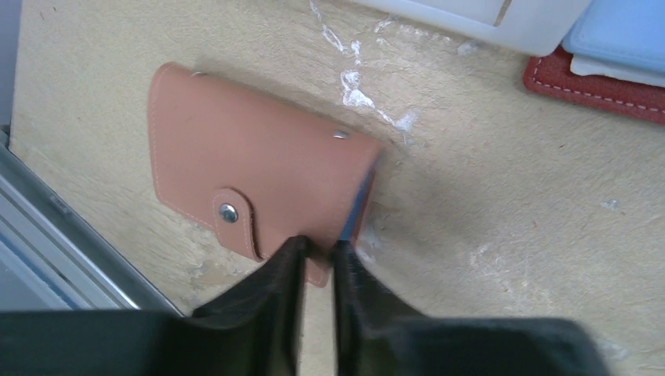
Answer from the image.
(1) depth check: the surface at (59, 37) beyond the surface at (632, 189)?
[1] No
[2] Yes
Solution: [2]
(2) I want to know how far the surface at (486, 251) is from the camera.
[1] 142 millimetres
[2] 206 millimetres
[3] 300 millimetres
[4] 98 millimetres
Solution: [1]
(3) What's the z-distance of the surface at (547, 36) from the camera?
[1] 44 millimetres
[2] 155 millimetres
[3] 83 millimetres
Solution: [3]
